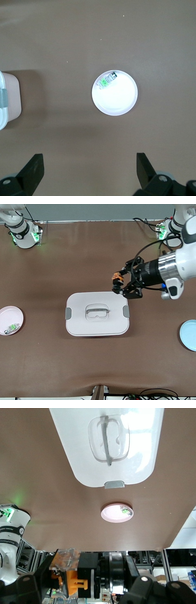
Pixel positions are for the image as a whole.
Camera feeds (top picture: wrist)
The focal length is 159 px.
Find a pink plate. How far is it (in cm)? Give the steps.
Position in the image: (116, 100)
Edge pixels: (98, 77), (131, 109)
Size in pixels = √((131 - 98)² + (109 - 77)²) = 46 px
Actual size ≈ 18.6 cm
Depth = focal length · actual size / size in pixels = 159 · 18.6 / 46 = 64.3 cm
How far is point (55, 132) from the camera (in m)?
0.70
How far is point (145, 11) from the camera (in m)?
0.62
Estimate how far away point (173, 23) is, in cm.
61.7
